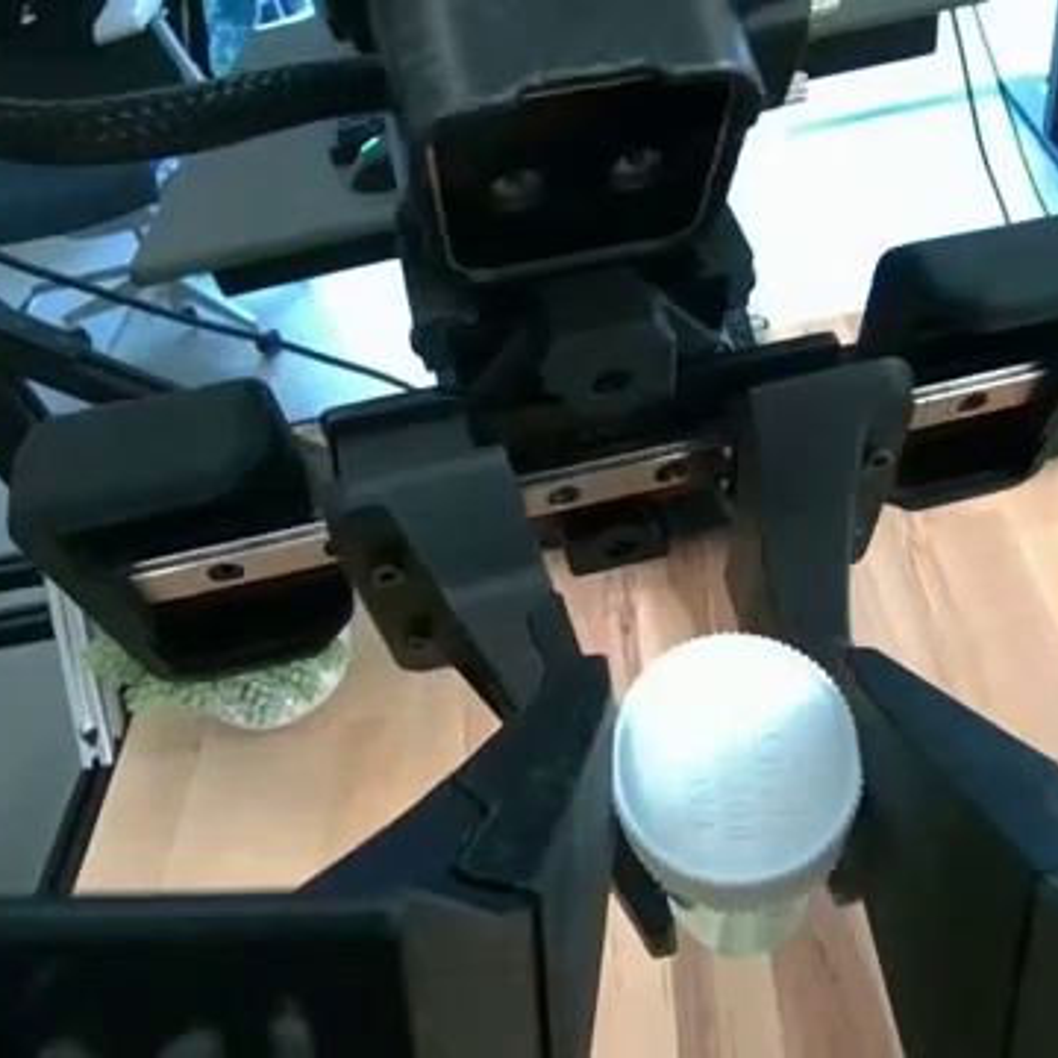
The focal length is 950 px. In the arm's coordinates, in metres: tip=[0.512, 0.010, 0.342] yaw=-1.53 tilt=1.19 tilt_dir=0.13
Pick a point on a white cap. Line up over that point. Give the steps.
White cap: pixel (730, 771)
Where the gripper would land: (730, 691)
Error right in the image ≈ 0.000 m
Error up in the image ≈ -0.014 m
Image right, in the arm's axes = (cos(yaw), sin(yaw)) = (cos(-1.53), sin(-1.53)) = (0.041, -0.999)
Image up, in the arm's axes = (-sin(yaw), cos(yaw)) = (0.999, 0.041)
Move = error right × image right + error up × image up = 0.000 × (0.041, -0.999) + (-0.014) × (0.999, 0.041) = (-0.014, -0.001) m
Goal = tip + move = (0.512, 0.010) + (-0.014, -0.001) = (0.498, 0.009) m
Length of the move = √((-0.014)² + (-0.001)²) = 0.014 m
Lined up before moving (within 0.02 m)? 0.014 < 0.02, so yes
